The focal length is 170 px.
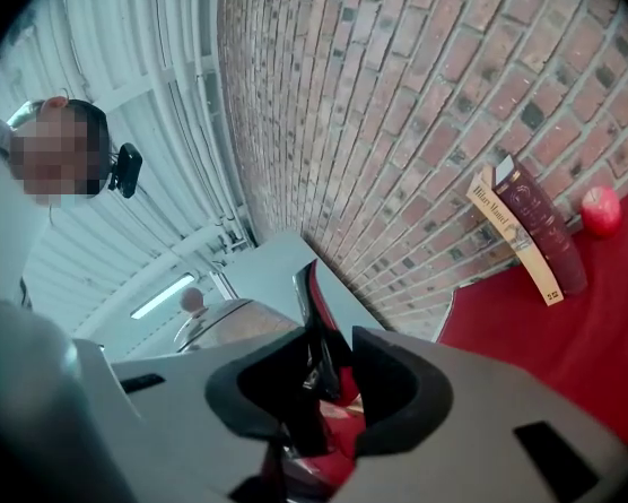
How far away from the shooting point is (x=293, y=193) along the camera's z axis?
93.7cm

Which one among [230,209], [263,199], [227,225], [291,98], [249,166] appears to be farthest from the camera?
[227,225]

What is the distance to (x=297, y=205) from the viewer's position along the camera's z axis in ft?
3.205

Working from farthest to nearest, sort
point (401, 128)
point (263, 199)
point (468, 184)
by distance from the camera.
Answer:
point (263, 199) → point (401, 128) → point (468, 184)

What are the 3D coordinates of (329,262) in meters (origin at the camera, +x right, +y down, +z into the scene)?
(0.097, 0.073, 1.081)

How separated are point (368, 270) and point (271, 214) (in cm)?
100.9

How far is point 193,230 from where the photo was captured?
216.1 cm

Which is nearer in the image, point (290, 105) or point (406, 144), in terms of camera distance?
point (406, 144)

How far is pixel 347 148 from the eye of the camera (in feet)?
1.586

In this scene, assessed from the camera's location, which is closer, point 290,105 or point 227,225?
point 290,105

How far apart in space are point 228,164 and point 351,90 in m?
1.597

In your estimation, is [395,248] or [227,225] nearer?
[395,248]

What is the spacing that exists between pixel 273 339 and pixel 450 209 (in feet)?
1.519

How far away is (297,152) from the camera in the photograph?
0.688m

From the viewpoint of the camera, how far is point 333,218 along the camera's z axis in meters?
0.769

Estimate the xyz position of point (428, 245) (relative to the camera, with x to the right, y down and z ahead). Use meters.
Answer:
(0.346, -0.016, 0.450)

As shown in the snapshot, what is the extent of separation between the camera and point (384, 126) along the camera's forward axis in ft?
1.145

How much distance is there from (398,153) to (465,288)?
1.415 ft

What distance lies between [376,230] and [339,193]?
20.3 cm

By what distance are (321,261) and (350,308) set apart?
1.000 ft

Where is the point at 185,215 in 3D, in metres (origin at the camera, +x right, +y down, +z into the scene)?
(-1.635, -0.445, 1.891)

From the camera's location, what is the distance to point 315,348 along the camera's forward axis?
10.3cm

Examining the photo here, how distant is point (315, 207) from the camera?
2.735ft
